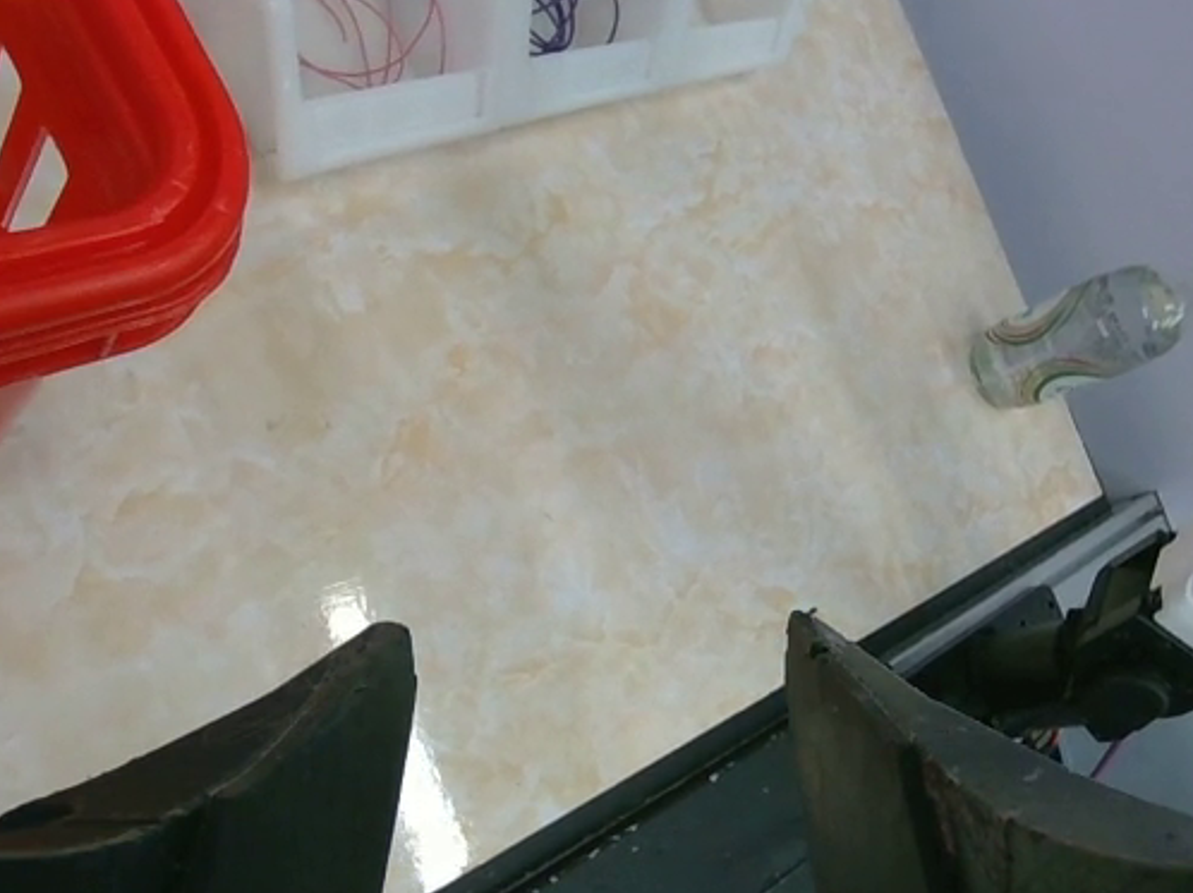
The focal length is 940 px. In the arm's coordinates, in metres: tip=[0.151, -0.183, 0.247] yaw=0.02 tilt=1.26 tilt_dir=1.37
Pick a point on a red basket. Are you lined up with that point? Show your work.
Red basket: at (68, 94)
Going straight down, the gripper lands at: (238, 748)
Gap right in the image ~ -0.086 m
Gap up in the image ~ 0.077 m
Image right, in the arm's axes = (cos(yaw), sin(yaw)) = (cos(0.02), sin(0.02)) = (1.000, 0.020)
Image up, in the arm's axes = (-sin(yaw), cos(yaw)) = (-0.020, 1.000)
Move = gap right * image right + gap up * image up = -0.086 * (1.000, 0.020) + 0.077 * (-0.020, 1.000) = (-0.088, 0.075) m
New position = tip + move = (0.151, -0.183) + (-0.088, 0.075) = (0.063, -0.108) m
Distance to move = sqrt((-0.088)**2 + 0.075**2) = 0.116 m
Lined up (within 0.02 m)? 0.116 >= 0.02, so no
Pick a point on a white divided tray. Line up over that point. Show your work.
White divided tray: at (315, 125)
Going straight down, the gripper lands at: (238, 748)
Gap right in the image ~ -0.010 m, after correcting for the viewing angle (in raw pixels, the point is right of the landing spot)
Gap up in the image ~ 0.239 m
Image right, in the arm's axes = (cos(yaw), sin(yaw)) = (cos(0.02), sin(0.02)) = (1.000, 0.020)
Image up, in the arm's axes = (-sin(yaw), cos(yaw)) = (-0.020, 1.000)
Move = gap right * image right + gap up * image up = -0.010 * (1.000, 0.020) + 0.239 * (-0.020, 1.000) = (-0.015, 0.239) m
New position = tip + move = (0.151, -0.183) + (-0.015, 0.239) = (0.136, 0.056) m
Distance to move = sqrt((-0.015)**2 + 0.239**2) = 0.239 m
Lined up before moving (within 0.02 m)? 0.239 >= 0.02, so no
